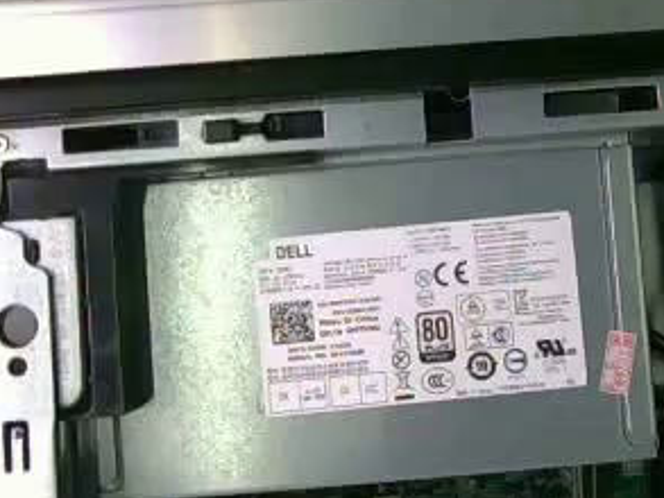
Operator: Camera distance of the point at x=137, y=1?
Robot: Around 389 mm
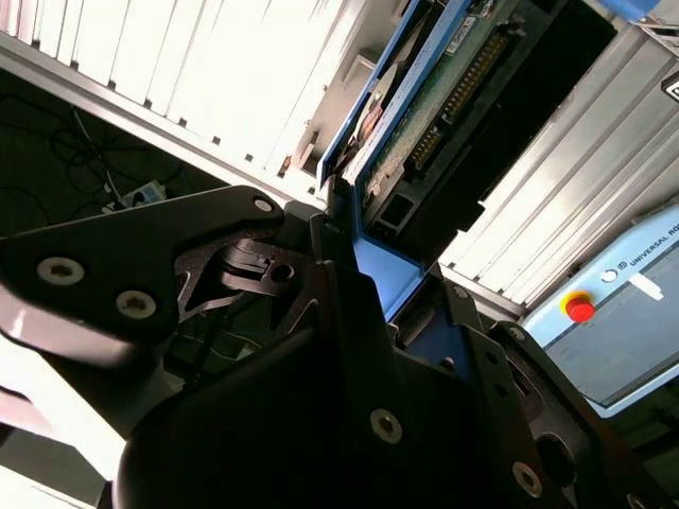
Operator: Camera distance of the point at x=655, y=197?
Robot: Around 467 mm
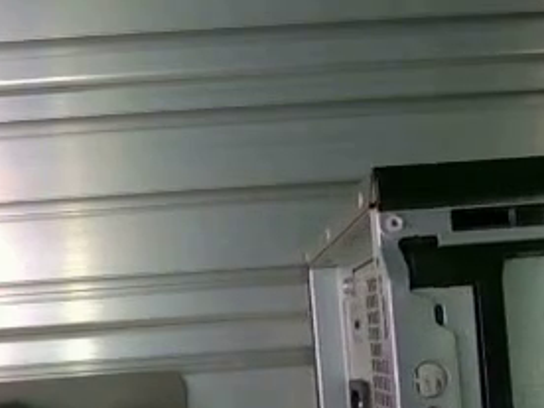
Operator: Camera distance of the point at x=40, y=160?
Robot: Around 379 mm
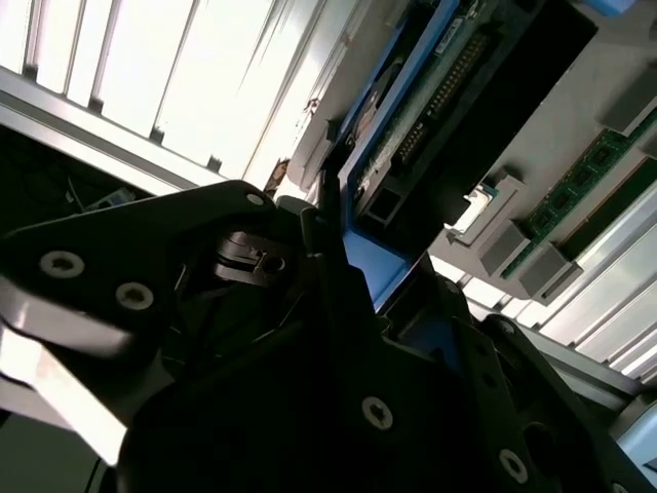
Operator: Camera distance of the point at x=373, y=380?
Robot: Around 70 mm
